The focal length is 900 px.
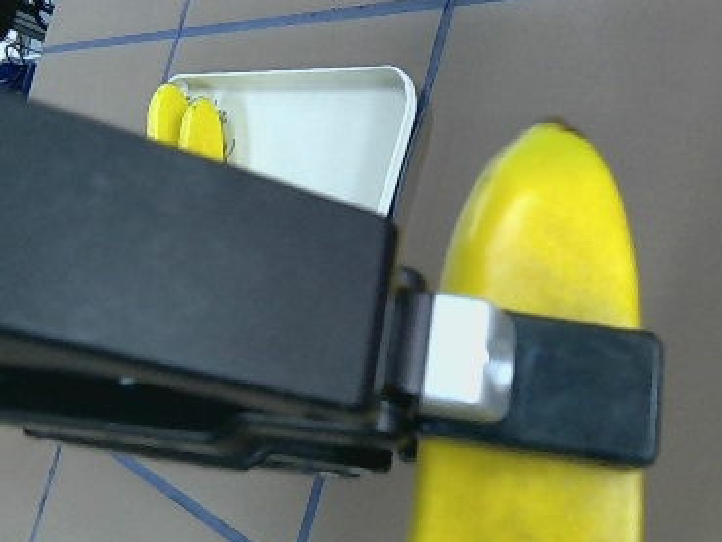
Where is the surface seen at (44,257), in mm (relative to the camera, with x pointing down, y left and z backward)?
(-1, 35, -101)

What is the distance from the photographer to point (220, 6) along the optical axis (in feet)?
2.823

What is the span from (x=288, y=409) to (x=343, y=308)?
1.4 cm

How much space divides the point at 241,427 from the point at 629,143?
0.380 m

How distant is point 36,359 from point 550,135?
91 millimetres

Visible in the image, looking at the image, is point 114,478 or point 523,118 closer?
point 523,118

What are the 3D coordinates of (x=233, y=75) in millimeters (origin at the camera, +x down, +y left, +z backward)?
(-168, 108, -783)

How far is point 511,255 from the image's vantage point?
0.141 meters

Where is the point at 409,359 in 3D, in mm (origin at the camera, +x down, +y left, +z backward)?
(12, -7, -122)

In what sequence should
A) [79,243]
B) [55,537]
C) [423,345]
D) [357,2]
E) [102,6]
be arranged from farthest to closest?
[102,6]
[55,537]
[357,2]
[423,345]
[79,243]

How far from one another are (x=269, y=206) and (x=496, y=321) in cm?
3.7

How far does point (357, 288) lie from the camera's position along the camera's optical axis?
4.42 inches

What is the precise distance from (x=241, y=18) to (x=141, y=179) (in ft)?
2.470

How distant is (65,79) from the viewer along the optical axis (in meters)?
1.128

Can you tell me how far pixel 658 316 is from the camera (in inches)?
16.91

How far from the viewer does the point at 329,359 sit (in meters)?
0.110

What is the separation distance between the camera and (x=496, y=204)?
14.5 centimetres

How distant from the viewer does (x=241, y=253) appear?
10.7 cm

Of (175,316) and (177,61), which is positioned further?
(177,61)

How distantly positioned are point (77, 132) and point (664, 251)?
14.82 inches

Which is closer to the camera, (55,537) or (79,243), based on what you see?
(79,243)

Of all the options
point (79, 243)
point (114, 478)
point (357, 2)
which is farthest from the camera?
point (114, 478)

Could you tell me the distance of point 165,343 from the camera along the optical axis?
0.339 feet
